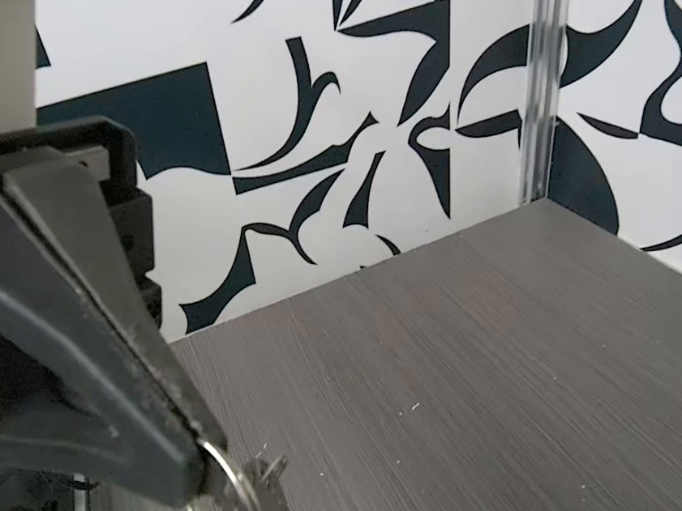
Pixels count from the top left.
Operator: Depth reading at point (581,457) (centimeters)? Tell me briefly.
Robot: It's about 49.5 cm away.
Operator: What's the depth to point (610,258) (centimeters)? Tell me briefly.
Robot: Around 73.3 cm.
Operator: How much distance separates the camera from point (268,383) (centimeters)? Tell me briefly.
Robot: About 60.9 cm from the camera.
